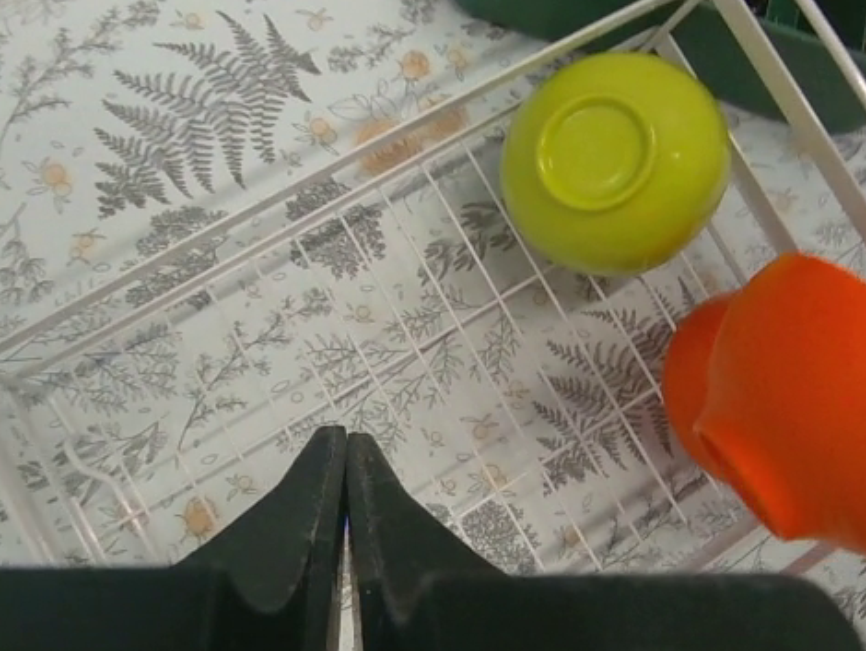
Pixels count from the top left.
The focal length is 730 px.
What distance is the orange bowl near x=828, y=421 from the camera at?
The z-distance from the camera to the orange bowl near x=828, y=421 is 20.8 cm.
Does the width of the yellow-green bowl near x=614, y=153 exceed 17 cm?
no
